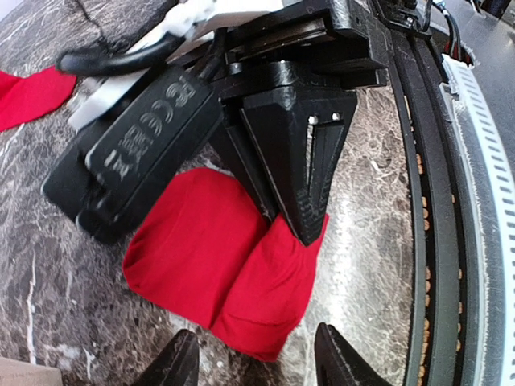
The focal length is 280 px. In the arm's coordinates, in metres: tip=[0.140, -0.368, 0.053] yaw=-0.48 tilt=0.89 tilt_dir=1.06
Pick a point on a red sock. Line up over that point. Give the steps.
Red sock: pixel (27, 98)
Going straight down, the gripper lands at: (254, 335)
Error right in the image ≈ -0.225 m
Error up in the image ≈ 0.188 m
Image right, in the arm's axes = (cos(yaw), sin(yaw)) = (cos(-0.48), sin(-0.48)) = (0.887, -0.462)
Image up, in the arm's axes = (-sin(yaw), cos(yaw)) = (0.462, 0.887)
Move = error right * image right + error up * image up = -0.225 * (0.887, -0.462) + 0.188 * (0.462, 0.887) = (-0.113, 0.271) m
New position = tip + move = (0.140, -0.368) + (-0.113, 0.271) = (0.027, -0.097) m
Distance to move = sqrt((-0.113)^2 + 0.271^2) = 0.294 m
Lined up before the move (within 0.02 m)? 0.294 >= 0.02, so no
